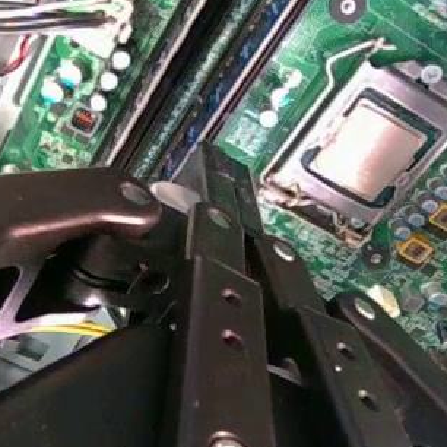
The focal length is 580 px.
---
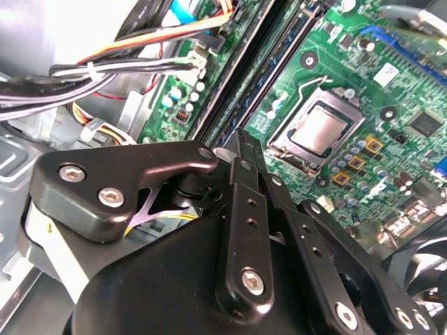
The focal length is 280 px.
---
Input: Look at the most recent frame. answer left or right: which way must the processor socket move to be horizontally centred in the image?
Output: left
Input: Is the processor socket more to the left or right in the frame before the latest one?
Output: right
